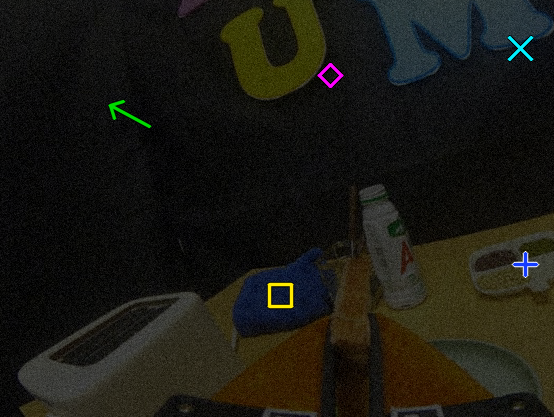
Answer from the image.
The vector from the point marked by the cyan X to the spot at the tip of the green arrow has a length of 1148mm.
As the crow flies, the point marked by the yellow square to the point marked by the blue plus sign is 373mm.
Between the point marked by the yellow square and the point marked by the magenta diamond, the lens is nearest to the point marked by the yellow square.
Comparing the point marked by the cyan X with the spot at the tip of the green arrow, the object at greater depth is the spot at the tip of the green arrow.
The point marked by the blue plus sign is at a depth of 381mm.
